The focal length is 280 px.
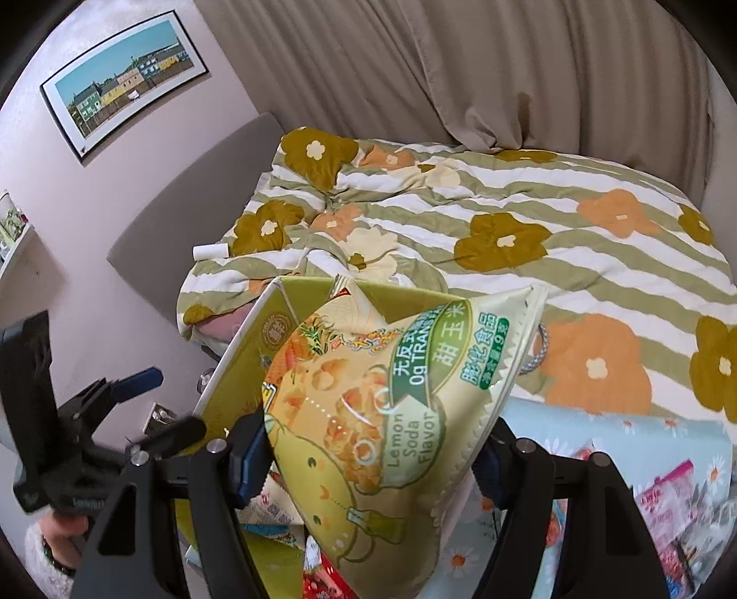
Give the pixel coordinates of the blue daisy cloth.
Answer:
(622, 429)

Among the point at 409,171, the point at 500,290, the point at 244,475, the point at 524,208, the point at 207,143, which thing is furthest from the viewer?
the point at 207,143

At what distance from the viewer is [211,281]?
0.781m

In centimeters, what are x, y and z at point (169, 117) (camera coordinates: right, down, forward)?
(-88.5, -87.7, 78.0)

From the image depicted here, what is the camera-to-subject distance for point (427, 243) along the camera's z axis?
0.729 metres

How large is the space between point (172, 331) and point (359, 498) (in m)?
1.319

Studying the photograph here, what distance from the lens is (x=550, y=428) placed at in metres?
0.242

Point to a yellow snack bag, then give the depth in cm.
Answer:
(387,415), 6.8 cm

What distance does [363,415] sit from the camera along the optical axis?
0.070m

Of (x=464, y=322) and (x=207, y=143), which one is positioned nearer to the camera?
(x=464, y=322)

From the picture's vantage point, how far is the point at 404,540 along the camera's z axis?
6.1 centimetres

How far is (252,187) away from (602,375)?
1.432 m

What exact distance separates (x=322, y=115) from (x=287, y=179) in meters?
0.473

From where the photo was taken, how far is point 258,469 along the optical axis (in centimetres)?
7.4

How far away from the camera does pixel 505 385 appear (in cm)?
6.8

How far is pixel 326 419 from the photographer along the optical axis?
74mm

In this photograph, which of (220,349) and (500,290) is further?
(220,349)

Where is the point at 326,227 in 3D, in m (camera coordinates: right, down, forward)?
(-0.142, -0.297, 0.918)

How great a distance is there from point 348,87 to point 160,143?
881 mm
